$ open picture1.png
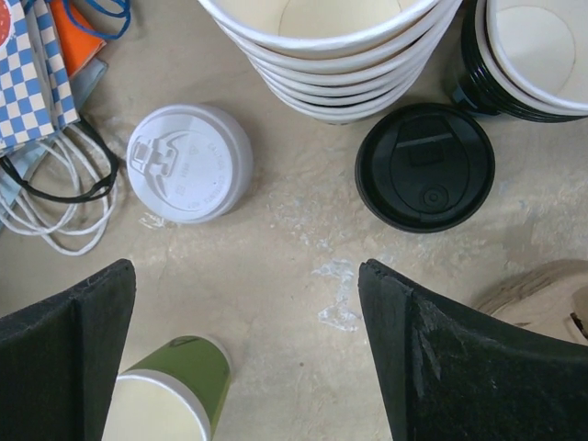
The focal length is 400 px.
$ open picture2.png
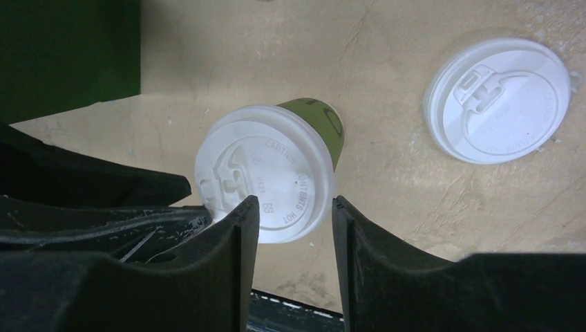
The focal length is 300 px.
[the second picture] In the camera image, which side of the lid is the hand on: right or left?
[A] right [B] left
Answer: [B] left
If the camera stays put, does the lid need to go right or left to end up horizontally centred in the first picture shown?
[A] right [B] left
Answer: [B] left
